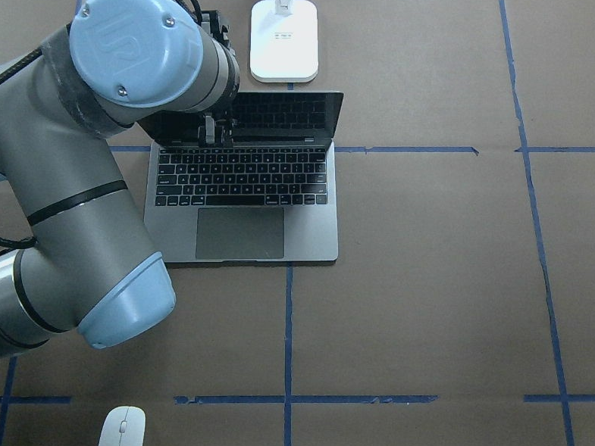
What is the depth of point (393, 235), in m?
0.843
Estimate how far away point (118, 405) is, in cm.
73.9
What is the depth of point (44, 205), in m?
0.369
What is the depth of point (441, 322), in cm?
79.6
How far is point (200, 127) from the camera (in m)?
0.565
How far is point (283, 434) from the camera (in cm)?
73.8
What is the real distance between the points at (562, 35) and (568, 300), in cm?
49.9
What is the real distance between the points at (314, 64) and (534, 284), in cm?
51.8
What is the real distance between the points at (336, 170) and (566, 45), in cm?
50.1
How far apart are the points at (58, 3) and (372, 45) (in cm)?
59.5
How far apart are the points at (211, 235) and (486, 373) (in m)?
0.459
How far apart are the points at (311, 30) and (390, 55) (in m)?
0.151
